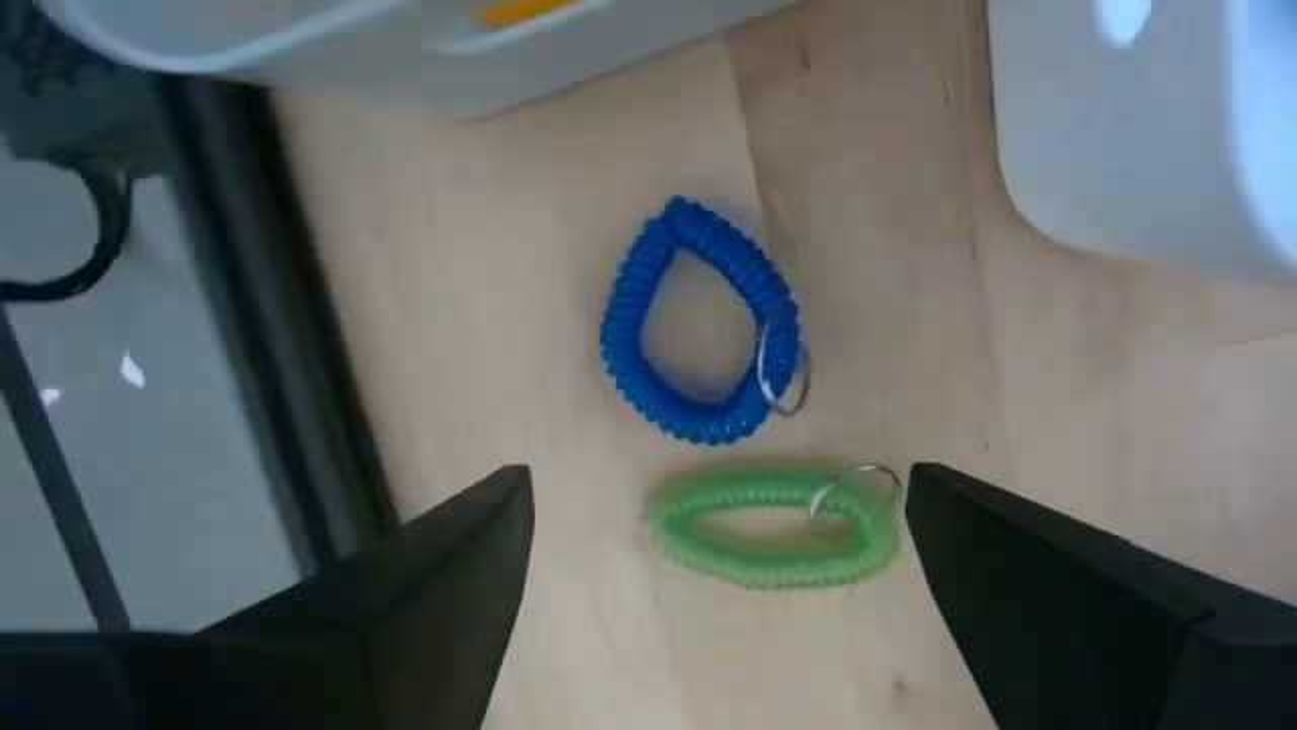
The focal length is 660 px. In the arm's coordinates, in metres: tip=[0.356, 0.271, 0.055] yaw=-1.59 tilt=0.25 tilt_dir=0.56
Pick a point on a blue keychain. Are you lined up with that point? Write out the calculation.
Blue keychain: pixel (698, 349)
Going straight down, the gripper lands at: (724, 426)
Offset right in the picture ~ -0.006 m
Offset up in the picture ~ 0.018 m
Picture right, in the arm's axes = (cos(yaw), sin(yaw)) = (cos(-1.59), sin(-1.59)) = (-0.019, -1.000)
Picture up, in the arm's axes = (-sin(yaw), cos(yaw)) = (1.000, -0.019)
Move = offset right * picture right + offset up * picture up = -0.006 * (-0.019, -1.000) + 0.018 * (1.000, -0.019) = (0.018, 0.006) m
Target = tip + move = (0.356, 0.271) + (0.018, 0.006) = (0.374, 0.277) m
Distance to move = sqrt(0.018**2 + 0.006**2) = 0.019 m
Lined up (within 0.02 m)? 0.019 < 0.02, so yes
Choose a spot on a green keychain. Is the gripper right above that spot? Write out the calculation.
Green keychain: pixel (773, 530)
Going straight down, the gripper lands at: (724, 426)
Offset right in the picture ~ 0.012 m
Offset up in the picture ~ -0.026 m
Picture right, in the arm's axes = (cos(yaw), sin(yaw)) = (cos(-1.59), sin(-1.59)) = (-0.019, -1.000)
Picture up, in the arm's axes = (-sin(yaw), cos(yaw)) = (1.000, -0.019)
Move = offset right * picture right + offset up * picture up = 0.012 * (-0.019, -1.000) + (-0.026) * (1.000, -0.019) = (-0.026, -0.012) m
Target = tip + move = (0.356, 0.271) + (-0.026, -0.012) = (0.330, 0.259) m
Distance to move = sqrt((-0.026)**2 + (-0.012)**2) = 0.029 m
Lined up (within 0.02 m)? 0.029 >= 0.02, so no
